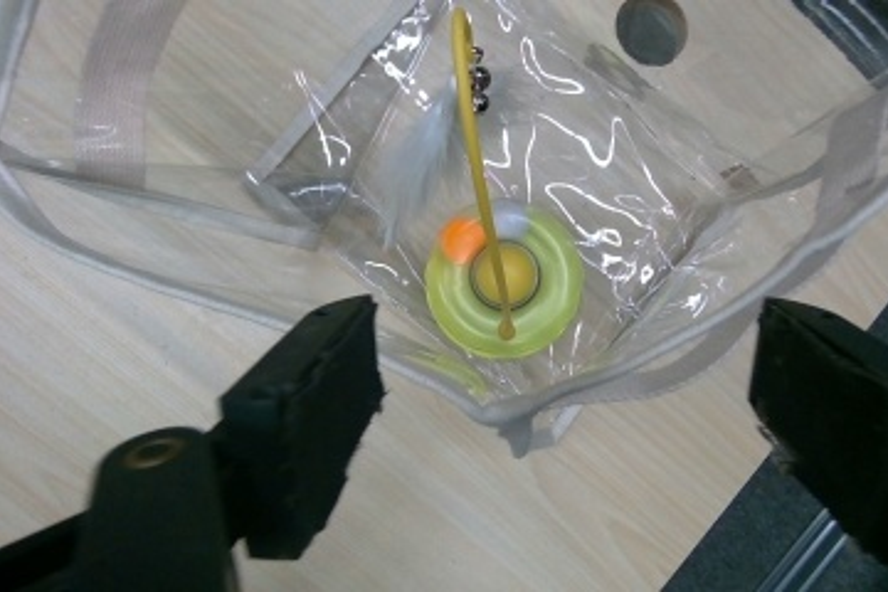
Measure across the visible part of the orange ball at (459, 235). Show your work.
Actual size: about 2.3 cm
Opposite edges: (447, 223), (476, 253)
Apparent size = sqrt((476 - 447)^2 + (253 - 223)^2) = 42 px
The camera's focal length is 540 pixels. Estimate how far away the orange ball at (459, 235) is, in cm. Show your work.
Distance = focal length * actual size / apparent size = 540 * 2.3 / 42 = 29.6 cm
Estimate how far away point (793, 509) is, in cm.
106.1
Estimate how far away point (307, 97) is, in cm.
32.4
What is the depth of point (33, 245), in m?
0.31
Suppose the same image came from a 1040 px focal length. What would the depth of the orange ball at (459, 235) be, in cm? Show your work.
Distance = focal length * actual size / apparent size = 1040 * 2.3 / 42 = 57.0 cm
